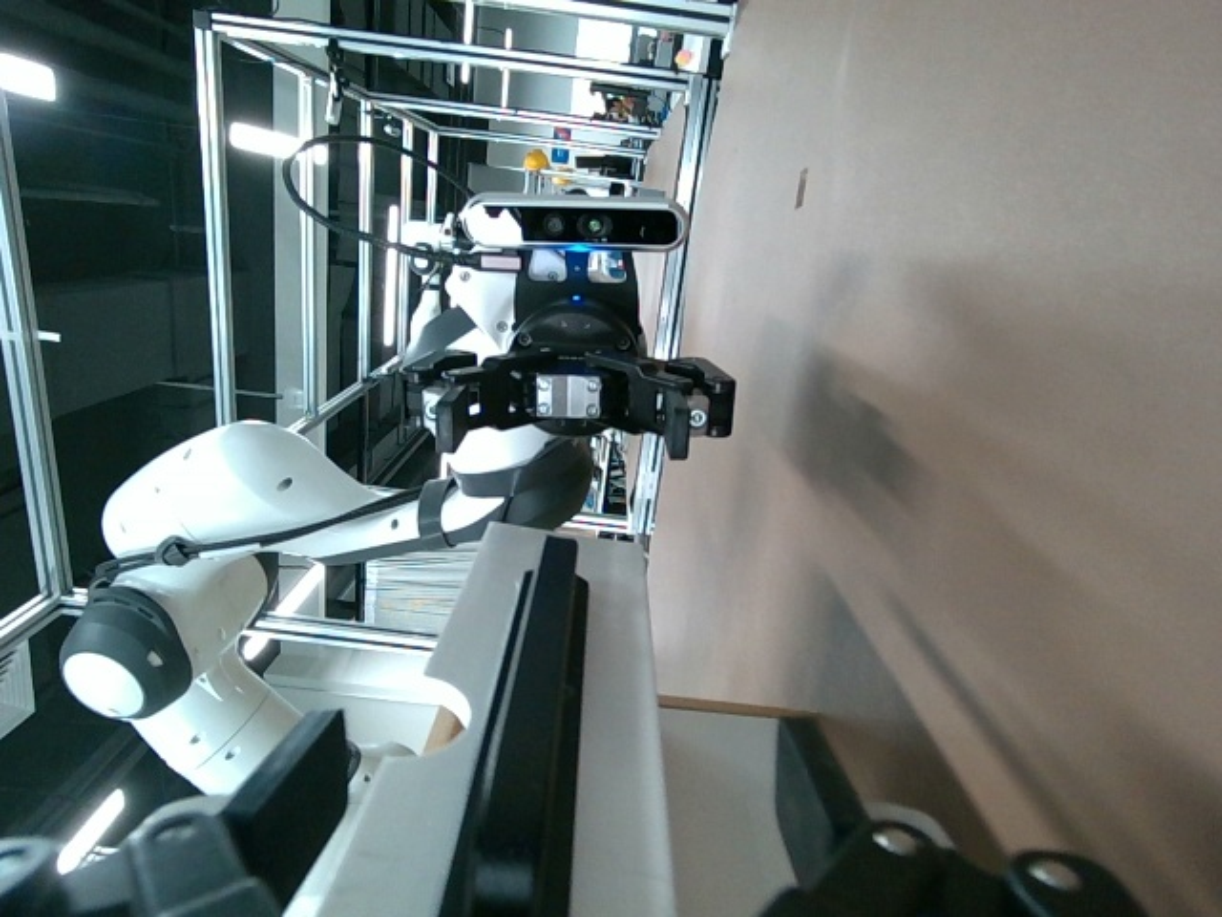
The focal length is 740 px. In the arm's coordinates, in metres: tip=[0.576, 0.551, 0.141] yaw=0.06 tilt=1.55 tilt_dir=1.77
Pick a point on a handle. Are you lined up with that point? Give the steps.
Handle: pixel (535, 765)
Spot straight below the gripper: (1184, 787)
Offset right in the image ≈ -0.019 m
Offset up in the image ≈ 0.011 m
Image right, in the arm's axes = (cos(yaw), sin(yaw)) = (cos(0.06), sin(0.06)) = (0.998, 0.060)
Image up, in the arm's axes = (-sin(yaw), cos(yaw)) = (-0.060, 0.998)
Move = offset right * image right + offset up * image up = -0.019 * (0.998, 0.060) + 0.011 * (-0.060, 0.998) = (-0.020, 0.010) m
Target = tip + move = (0.576, 0.551) + (-0.020, 0.010) = (0.556, 0.561) m
Distance to move = sqrt((-0.020)^2 + 0.010^2) = 0.022 m
Lined up (within 0.02 m)? 0.022 >= 0.02, so no
